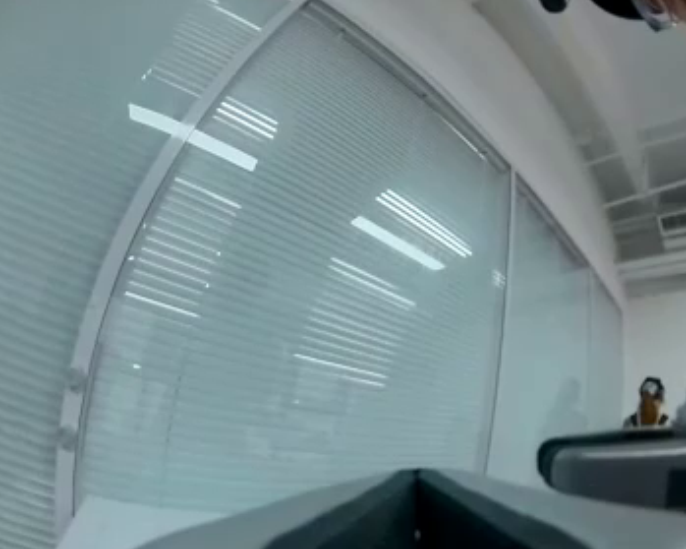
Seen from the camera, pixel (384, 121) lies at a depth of 103.1 centimeters.
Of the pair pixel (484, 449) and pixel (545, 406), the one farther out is pixel (545, 406).
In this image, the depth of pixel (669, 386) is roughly 175.9 centimeters.
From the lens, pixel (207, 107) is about 71.7 centimeters away.
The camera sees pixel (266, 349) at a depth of 67.5 centimeters.
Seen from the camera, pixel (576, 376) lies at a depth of 148.8 centimeters.
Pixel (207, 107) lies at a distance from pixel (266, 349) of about 62.3 centimeters.
